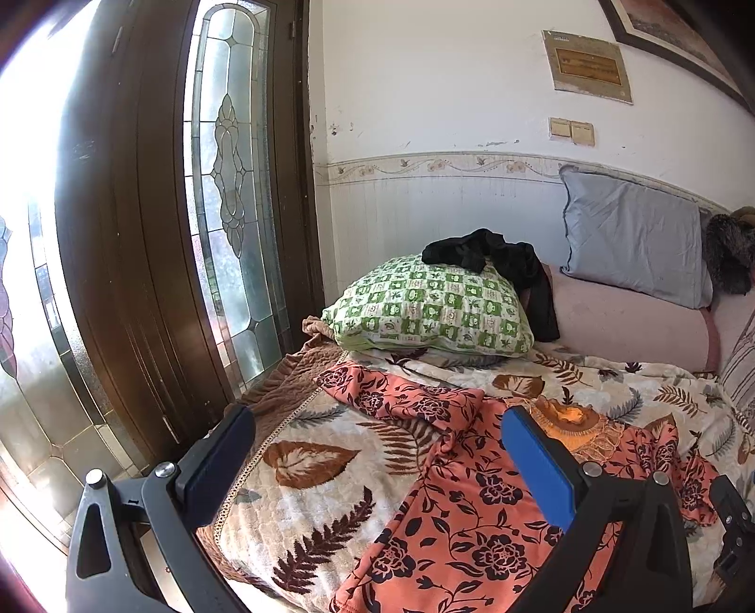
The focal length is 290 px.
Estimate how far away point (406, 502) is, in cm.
35.0
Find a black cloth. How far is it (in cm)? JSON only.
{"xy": [517, 262], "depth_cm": 73.3}
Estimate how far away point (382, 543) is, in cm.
29.1
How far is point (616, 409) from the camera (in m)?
0.475
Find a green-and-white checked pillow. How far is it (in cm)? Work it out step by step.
Location: (407, 303)
Opposite edges: (337, 300), (522, 308)
Span in pixels = sqrt((522 - 337)**2 + (308 - 300)**2) = 185 px
Actual span ~ 48.2 cm
Distance = focal length * actual span / span in pixels = 290 * 48.2 / 185 = 75.6 cm
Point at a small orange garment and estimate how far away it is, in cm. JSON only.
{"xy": [467, 537], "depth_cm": 29.5}
